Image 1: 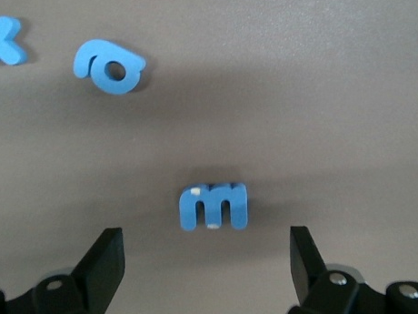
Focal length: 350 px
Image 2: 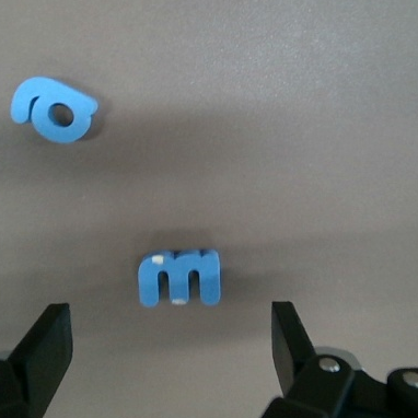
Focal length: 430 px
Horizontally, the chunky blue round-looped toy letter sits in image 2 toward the left.
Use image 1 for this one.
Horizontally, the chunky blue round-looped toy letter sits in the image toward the left.
